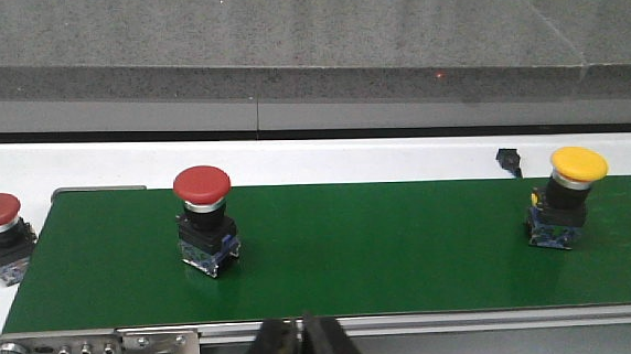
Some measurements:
(1) Check whether the width of the red button located at 200,185 is under 49 millimeters.
Solution: Yes
